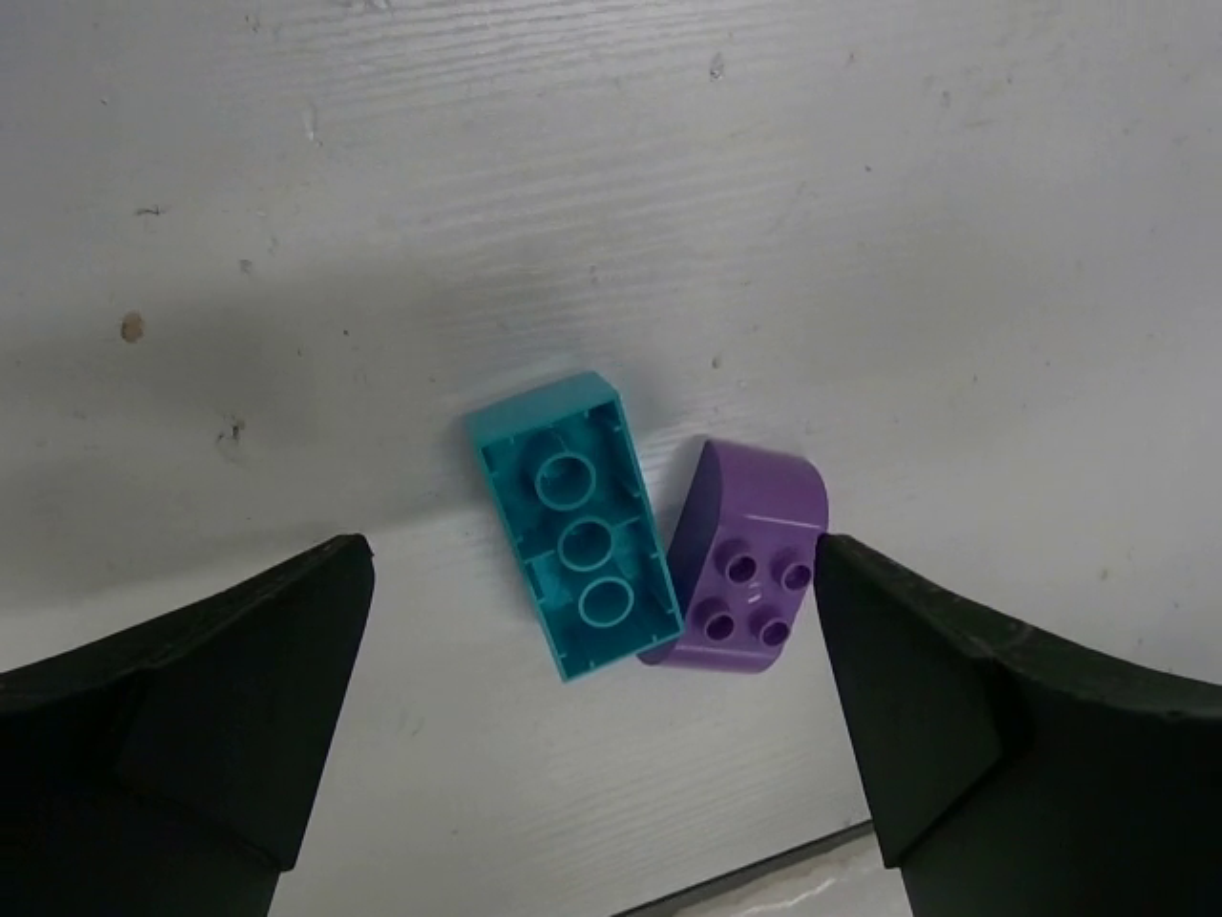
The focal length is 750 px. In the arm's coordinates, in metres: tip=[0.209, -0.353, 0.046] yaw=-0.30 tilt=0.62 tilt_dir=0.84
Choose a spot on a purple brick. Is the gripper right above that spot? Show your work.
Purple brick: pixel (753, 520)
Where the gripper would land: (571, 524)
Error right in the picture ≈ 0.046 m
Error up in the picture ≈ -0.006 m
Picture right, in the arm's axes = (cos(yaw), sin(yaw)) = (cos(-0.30), sin(-0.30)) = (0.955, -0.296)
Picture up, in the arm's axes = (-sin(yaw), cos(yaw)) = (0.296, 0.955)
Move = error right × picture right + error up × picture up = 0.046 × (0.955, -0.296) + (-0.006) × (0.296, 0.955) = (0.042, -0.019) m
Goal = tip + move = (0.209, -0.353) + (0.042, -0.019) = (0.251, -0.372) m
Length of the move = √(0.042² + (-0.019)²) = 0.046 m
Lined up (within 0.02 m)? 0.046 ≥ 0.02, so no
